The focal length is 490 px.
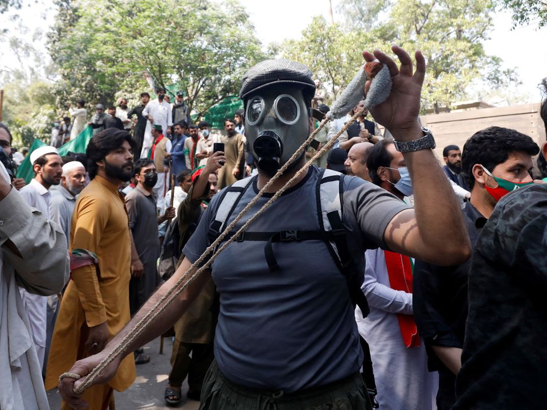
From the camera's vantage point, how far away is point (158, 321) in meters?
2.04

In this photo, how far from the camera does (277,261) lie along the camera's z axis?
1872 mm

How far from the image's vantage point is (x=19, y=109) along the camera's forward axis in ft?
163

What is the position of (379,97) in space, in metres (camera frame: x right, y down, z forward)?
(0.34, -0.34, 1.55)

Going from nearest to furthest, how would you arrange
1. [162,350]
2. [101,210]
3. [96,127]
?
[101,210], [162,350], [96,127]

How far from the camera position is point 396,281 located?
128 inches

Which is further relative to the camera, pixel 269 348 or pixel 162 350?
pixel 162 350

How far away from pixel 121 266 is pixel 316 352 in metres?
2.78

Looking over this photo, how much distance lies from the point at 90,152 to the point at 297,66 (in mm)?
2826

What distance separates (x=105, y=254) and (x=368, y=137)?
5809 millimetres

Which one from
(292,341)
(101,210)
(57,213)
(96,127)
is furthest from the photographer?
(96,127)

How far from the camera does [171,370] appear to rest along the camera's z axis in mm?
4622

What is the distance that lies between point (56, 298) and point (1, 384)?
11.7 ft

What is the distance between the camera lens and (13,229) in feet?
5.77

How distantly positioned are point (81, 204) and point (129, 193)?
166 cm

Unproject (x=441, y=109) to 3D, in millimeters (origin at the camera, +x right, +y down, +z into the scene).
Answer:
(8962, -5099, 26219)

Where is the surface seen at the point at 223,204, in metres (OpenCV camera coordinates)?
(-0.23, 0.00, 2.18)

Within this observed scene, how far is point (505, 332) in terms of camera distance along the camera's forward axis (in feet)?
4.12

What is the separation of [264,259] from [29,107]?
2128 inches

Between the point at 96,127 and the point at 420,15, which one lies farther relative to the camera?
the point at 420,15

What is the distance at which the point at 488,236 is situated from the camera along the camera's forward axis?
1322 millimetres

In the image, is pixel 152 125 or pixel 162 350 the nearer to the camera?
pixel 162 350

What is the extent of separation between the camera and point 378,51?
4.83 ft
